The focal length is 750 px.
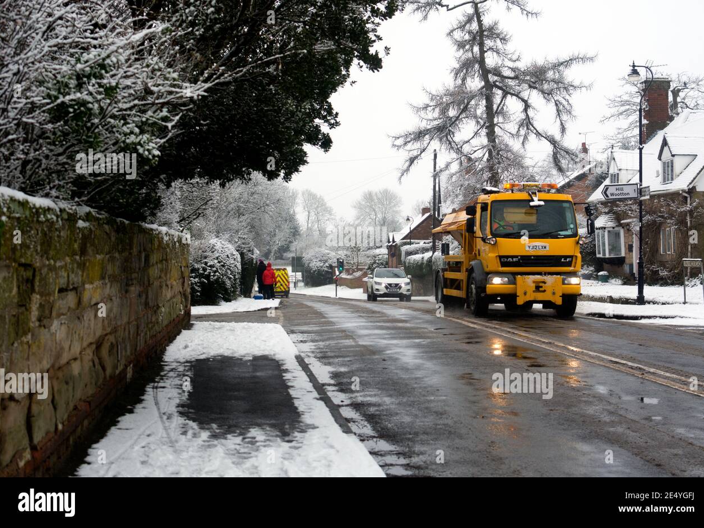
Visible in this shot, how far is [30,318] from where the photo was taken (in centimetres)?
447

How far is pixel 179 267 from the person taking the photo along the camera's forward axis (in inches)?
537

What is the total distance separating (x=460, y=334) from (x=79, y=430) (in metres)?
9.40

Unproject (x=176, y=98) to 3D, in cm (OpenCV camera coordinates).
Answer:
(-148, -140, 633)

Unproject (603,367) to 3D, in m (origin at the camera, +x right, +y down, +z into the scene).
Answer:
(3.26, 1.34, 9.68)

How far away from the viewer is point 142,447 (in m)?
5.63

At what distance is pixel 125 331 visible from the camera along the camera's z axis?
25.5 feet

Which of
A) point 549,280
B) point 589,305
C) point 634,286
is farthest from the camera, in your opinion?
point 634,286

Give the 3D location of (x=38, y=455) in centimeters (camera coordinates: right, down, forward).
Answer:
(-189, 115, 452)

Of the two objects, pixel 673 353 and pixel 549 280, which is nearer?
pixel 673 353

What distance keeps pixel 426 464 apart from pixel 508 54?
3542cm

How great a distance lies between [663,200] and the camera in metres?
36.2

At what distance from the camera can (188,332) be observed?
45.9 feet

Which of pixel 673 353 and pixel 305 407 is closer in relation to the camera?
pixel 305 407

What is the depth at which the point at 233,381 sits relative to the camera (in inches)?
345

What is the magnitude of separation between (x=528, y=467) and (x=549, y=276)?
1301 centimetres

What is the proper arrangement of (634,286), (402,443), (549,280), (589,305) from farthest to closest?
(634,286)
(589,305)
(549,280)
(402,443)

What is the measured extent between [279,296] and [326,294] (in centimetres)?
1119

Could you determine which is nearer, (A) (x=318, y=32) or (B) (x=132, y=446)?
(B) (x=132, y=446)

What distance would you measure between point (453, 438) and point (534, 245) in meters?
12.2

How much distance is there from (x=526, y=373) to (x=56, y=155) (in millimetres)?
5957

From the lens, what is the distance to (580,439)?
599 cm

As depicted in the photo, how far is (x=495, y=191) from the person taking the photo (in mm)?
19261
